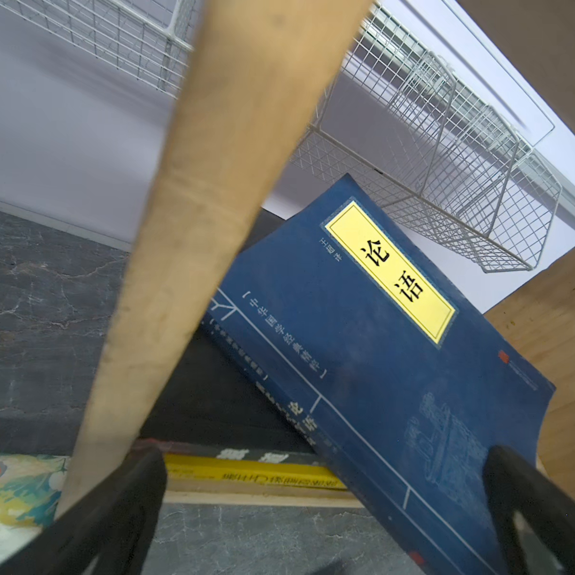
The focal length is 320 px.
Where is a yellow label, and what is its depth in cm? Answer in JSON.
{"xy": [355, 230], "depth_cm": 19.6}
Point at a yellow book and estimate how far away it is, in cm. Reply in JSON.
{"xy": [185, 465], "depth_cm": 12.6}
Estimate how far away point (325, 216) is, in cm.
19.0
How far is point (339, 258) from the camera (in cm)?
18.1
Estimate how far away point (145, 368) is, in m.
0.070
